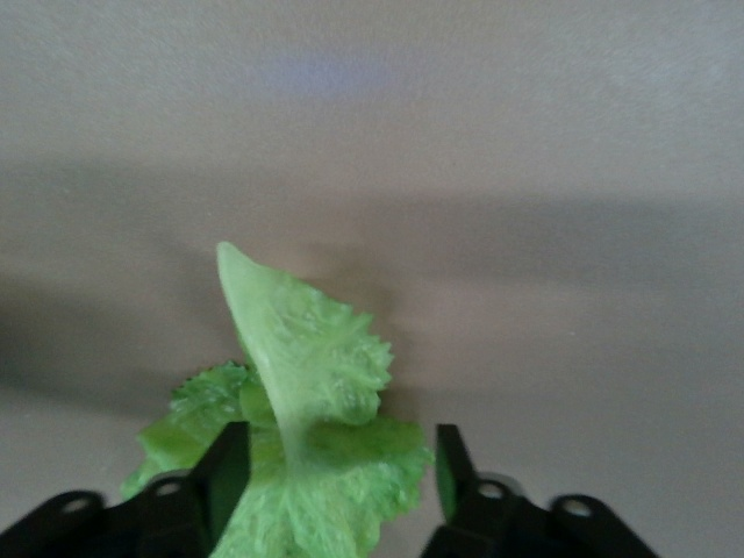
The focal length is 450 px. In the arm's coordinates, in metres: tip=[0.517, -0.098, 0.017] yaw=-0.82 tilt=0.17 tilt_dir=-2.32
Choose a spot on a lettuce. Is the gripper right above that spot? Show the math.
Lettuce: at (308, 442)
Where the gripper would land: (345, 444)
Error right in the picture: about -0.012 m
Error up in the picture: about 0.007 m
Picture right, in the arm's axes = (cos(yaw), sin(yaw)) = (cos(-0.82), sin(-0.82)) = (0.682, -0.731)
Picture up, in the arm's axes = (-sin(yaw), cos(yaw)) = (0.731, 0.682)
Move = error right * picture right + error up * picture up = -0.012 * (0.682, -0.731) + 0.007 * (0.731, 0.682) = (-0.003, 0.014) m
Goal = tip + move = (0.517, -0.098) + (-0.003, 0.014) = (0.514, -0.084) m
Length of the move = sqrt((-0.003)^2 + 0.014^2) = 0.014 m
Lined up (within 0.02 m)? 0.014 < 0.02, so yes
